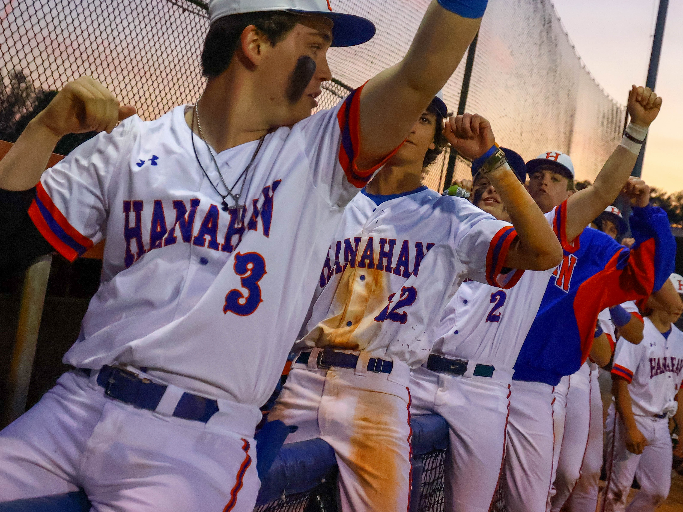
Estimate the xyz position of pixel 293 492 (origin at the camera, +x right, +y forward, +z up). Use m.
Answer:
(-0.13, 1.74, -0.63)

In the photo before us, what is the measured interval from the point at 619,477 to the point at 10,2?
5306 mm

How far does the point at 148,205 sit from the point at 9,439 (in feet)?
1.77

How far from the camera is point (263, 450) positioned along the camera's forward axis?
1499 mm

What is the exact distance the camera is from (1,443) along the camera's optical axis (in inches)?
50.9

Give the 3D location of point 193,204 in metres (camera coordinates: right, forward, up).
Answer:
(-0.31, 1.36, 0.11)

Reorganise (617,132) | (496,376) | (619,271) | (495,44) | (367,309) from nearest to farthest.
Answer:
(367,309) < (496,376) < (619,271) < (495,44) < (617,132)

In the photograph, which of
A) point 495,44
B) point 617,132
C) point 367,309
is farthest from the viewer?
point 617,132

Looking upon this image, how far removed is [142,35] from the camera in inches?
157

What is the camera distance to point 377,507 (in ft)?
6.73

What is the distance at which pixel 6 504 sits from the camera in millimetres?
1022

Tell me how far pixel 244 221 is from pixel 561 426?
301cm

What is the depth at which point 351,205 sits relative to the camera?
2.58 meters

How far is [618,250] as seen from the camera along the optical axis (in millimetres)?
3750

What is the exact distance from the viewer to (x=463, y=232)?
2437mm

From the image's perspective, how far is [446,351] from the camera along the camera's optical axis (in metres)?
3.09

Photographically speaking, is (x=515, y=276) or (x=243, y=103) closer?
(x=243, y=103)

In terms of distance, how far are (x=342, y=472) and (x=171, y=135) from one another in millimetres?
1186

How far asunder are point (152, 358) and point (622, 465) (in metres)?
4.94

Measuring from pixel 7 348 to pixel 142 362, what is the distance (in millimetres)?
3977

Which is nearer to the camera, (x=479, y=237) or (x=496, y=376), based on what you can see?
(x=479, y=237)

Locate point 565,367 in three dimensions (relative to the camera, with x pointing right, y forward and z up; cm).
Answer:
(122, 356, -61)
